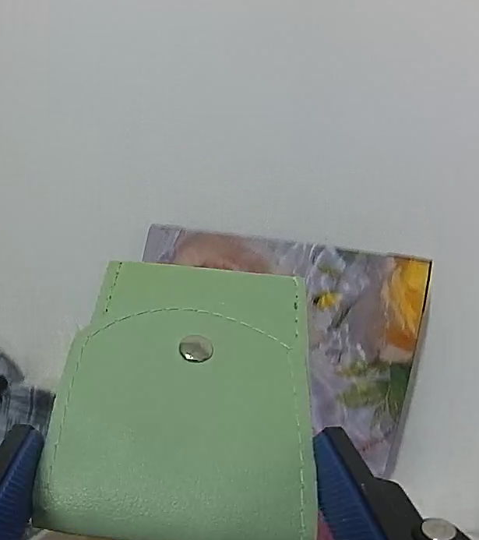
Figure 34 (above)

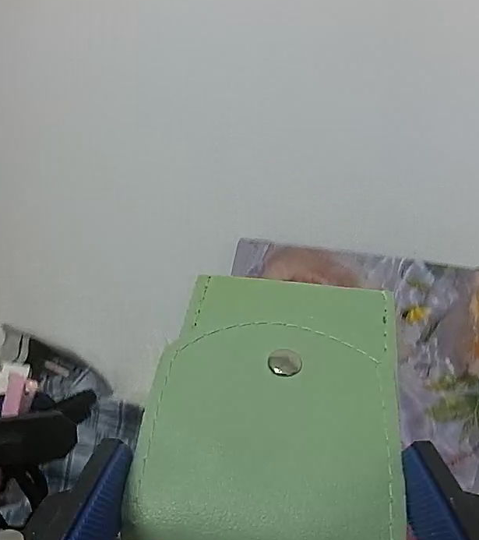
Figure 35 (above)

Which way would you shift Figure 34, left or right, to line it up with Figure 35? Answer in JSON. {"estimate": "right"}
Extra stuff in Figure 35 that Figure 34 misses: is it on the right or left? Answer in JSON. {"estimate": "left"}
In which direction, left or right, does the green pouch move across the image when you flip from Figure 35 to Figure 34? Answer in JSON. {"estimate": "left"}
